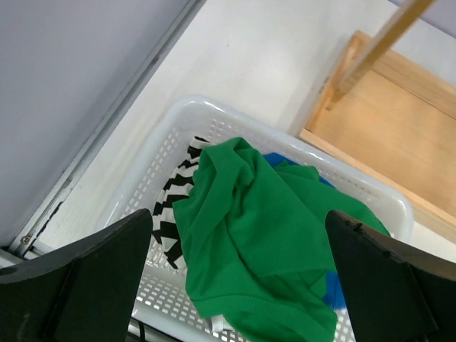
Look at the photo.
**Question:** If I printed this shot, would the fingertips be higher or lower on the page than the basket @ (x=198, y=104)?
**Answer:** lower

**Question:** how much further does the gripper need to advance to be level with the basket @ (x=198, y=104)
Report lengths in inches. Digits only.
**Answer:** 9.1

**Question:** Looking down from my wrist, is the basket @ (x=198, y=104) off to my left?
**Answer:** yes

